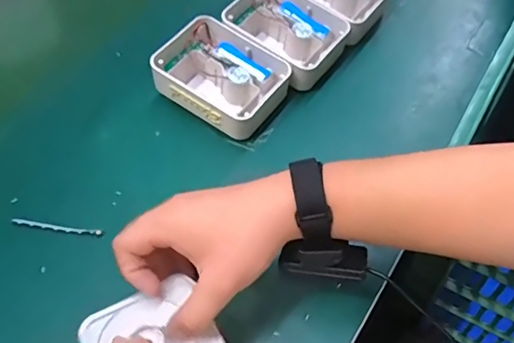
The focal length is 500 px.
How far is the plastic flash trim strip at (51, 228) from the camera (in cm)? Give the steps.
Edges: (11, 221), (103, 234)
Physical span ≈ 9.0 cm
Apparent span = √((103 − 11)² + (234 − 221)²) = 93 px
Depth = focal length × physical span / apparent span = 500 × 9.0 / 93 = 48.4 cm
